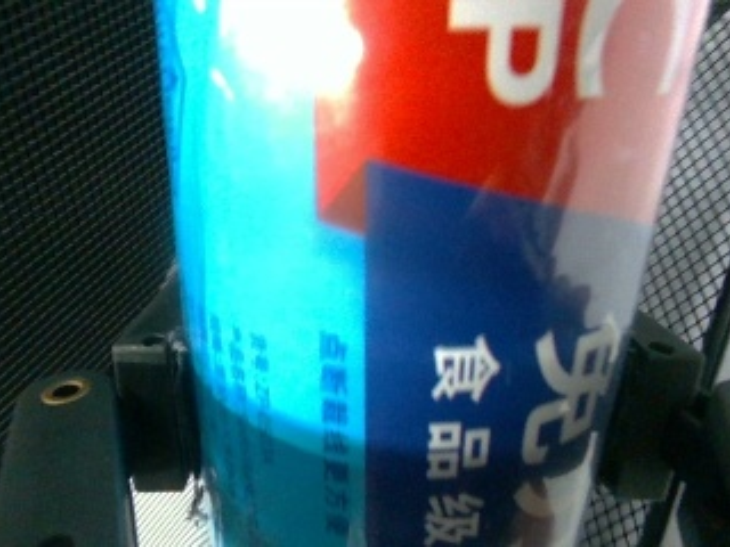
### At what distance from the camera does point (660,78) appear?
4.7 centimetres.

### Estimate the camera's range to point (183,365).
7.0 centimetres.

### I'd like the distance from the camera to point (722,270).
15.1 centimetres.

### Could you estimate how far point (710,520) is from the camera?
6.6 centimetres.

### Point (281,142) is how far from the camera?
4.4 centimetres.

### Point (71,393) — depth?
6.8 centimetres.

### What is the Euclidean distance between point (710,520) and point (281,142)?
7.1 centimetres.

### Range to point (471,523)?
6.1 centimetres.

